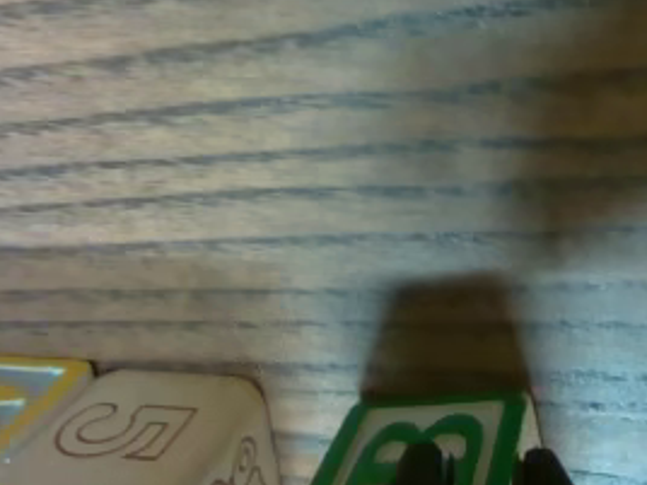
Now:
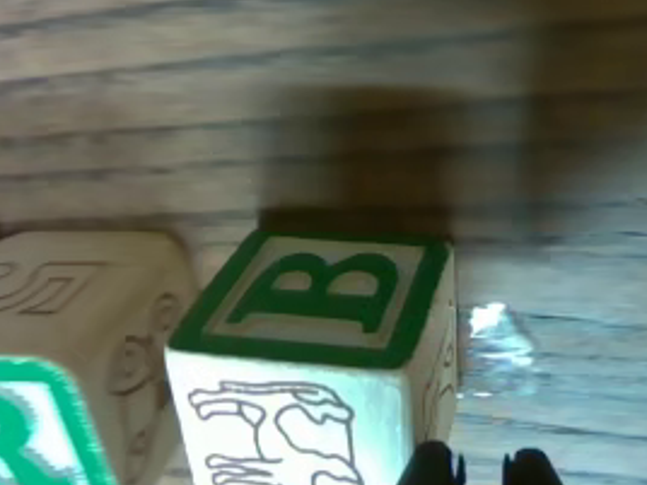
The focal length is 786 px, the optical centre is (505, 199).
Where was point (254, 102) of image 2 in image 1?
[338, 275]
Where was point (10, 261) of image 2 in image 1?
[112, 402]
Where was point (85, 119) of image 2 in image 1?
[188, 279]
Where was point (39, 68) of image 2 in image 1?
[154, 235]
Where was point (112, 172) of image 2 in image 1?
[205, 324]
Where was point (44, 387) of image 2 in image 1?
out of view
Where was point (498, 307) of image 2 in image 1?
hidden
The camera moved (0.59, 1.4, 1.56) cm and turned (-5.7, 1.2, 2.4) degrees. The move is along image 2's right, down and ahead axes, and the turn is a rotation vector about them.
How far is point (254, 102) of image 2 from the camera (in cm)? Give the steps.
Same point in image 1: (338, 275)
Lens distortion: small
Without the rotation = (338, 275) rotated by (5.7, -1.2, -2.4) degrees = (323, 204)
Parallax in y = 204 - 102 = 102 px
Pixels from centre = 204 - 199 = 5 px
Depth = (focal length * move down - pixels from centre * move ahead) / parallax = (786 * 1.4 - 5 * 1.56) / 102 = (1100.4 - 7.8) / 102 = 1092.6 / 102 = 10.7 cm
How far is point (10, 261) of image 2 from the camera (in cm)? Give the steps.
Same point in image 1: (112, 402)
Lens distortion: small
Without the rotation = (112, 402) rotated by (5.7, -1.2, -2.4) degrees = (107, 338)
Parallax in x = 107 - 10 = 97 px
Pixels from centre = 107 - 505 = -398 px
Depth = (focal length * move right - pixels from centre * move ahead) / parallax = (786 * 0.59 - (-398) * 1.56) / 97 = (463.74 - (-620.88)) / 97 = 1084.62 / 97 = 11.2 cm
